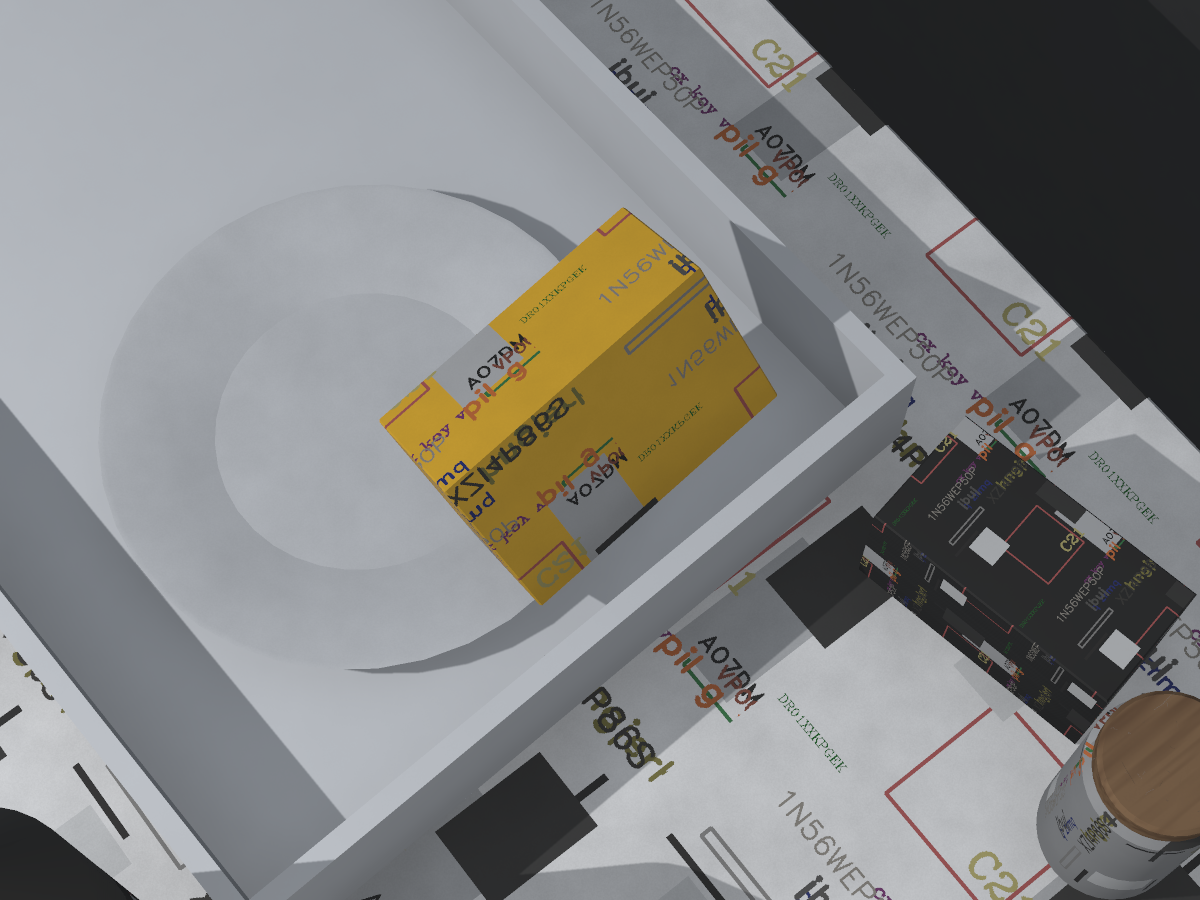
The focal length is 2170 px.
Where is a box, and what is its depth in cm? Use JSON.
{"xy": [582, 403], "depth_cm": 97.1}
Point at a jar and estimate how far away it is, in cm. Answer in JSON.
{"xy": [1127, 798], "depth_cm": 88.4}
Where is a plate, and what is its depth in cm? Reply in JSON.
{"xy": [294, 435], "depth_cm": 109.2}
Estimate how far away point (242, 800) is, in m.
1.028
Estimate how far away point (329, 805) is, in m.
1.027
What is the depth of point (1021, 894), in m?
1.009
